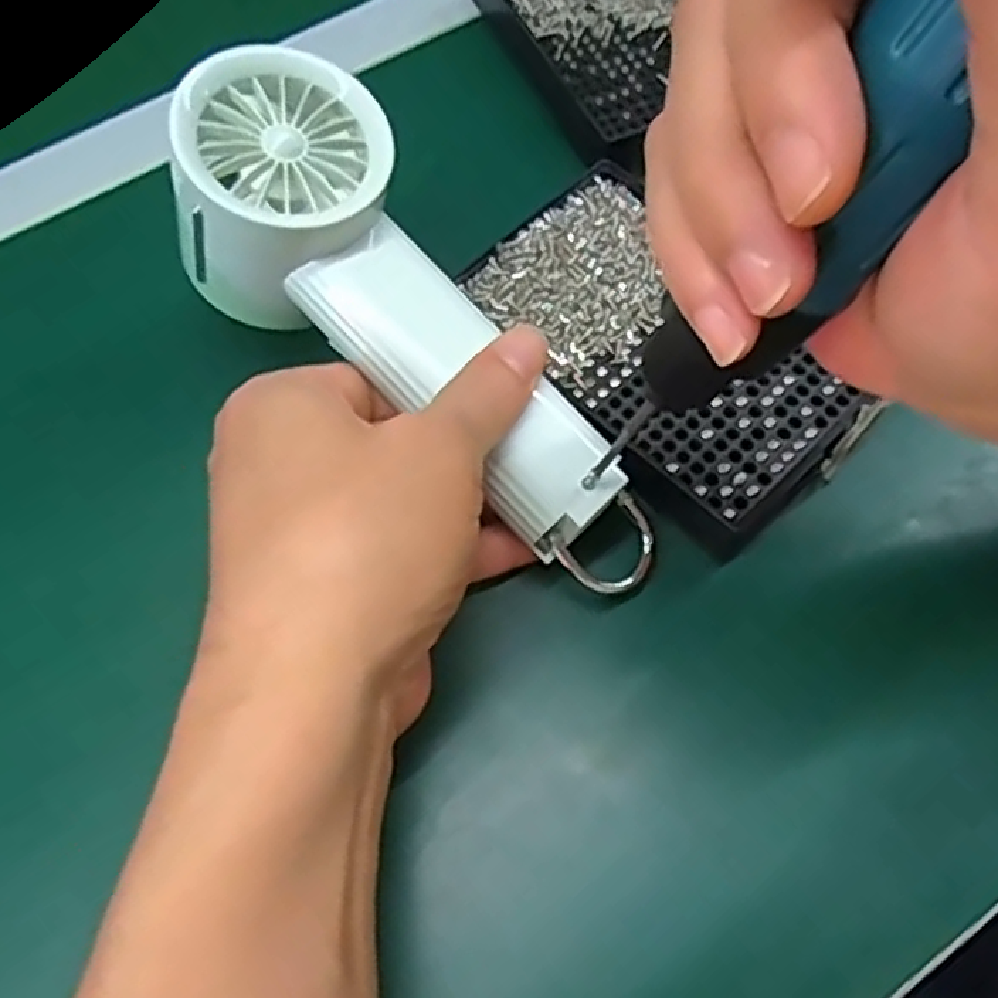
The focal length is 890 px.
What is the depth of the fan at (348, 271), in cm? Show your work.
Edge pixels: (229, 48), (598, 594)
Actual size ≈ 20.2 cm
Size in the image = √((598 - 229)² + (594 - 48)²) = 659 px
Distance = focal length · actual size / size in the image = 890 · 20.2 / 659 = 27.3 cm
